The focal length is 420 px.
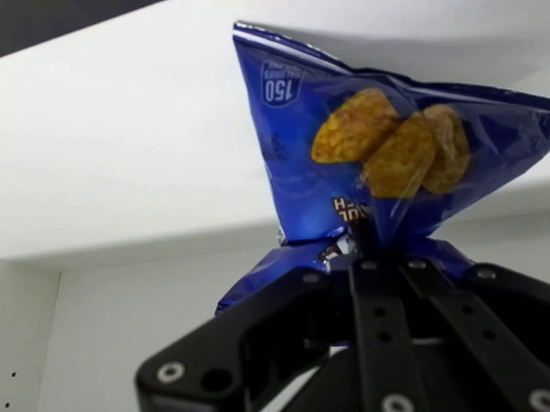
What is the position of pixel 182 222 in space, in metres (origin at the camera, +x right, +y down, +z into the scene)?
(-0.084, 0.015, 0.387)

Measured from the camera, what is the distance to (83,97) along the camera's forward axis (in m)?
0.210

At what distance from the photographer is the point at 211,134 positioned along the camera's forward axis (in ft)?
0.795

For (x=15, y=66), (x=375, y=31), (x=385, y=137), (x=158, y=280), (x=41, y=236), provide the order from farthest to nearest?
(x=158, y=280)
(x=41, y=236)
(x=15, y=66)
(x=375, y=31)
(x=385, y=137)

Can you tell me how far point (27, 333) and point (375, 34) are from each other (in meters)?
0.532

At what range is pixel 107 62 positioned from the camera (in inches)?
7.33

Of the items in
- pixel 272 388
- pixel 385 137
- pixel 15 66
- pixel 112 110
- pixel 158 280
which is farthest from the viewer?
pixel 158 280

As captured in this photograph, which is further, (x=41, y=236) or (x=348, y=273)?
(x=41, y=236)

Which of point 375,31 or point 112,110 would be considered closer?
point 375,31

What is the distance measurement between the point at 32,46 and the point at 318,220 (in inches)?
5.50

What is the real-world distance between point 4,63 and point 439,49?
18.9 cm

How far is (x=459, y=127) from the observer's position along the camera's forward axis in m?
0.134

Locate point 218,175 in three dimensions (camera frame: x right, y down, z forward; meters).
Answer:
(-0.039, -0.021, 0.294)

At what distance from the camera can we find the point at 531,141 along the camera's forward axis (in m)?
0.133

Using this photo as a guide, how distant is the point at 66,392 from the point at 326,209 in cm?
48.8

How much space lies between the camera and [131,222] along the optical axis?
38.4 cm

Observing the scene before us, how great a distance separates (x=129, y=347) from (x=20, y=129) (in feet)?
1.057

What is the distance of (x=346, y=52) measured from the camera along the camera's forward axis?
0.582 ft

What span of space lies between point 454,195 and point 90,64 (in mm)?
161

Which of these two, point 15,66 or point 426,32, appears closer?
point 426,32

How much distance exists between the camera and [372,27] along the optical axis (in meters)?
0.165

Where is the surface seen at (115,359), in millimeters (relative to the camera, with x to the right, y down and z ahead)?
(-182, 176, 489)

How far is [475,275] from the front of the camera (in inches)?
4.53
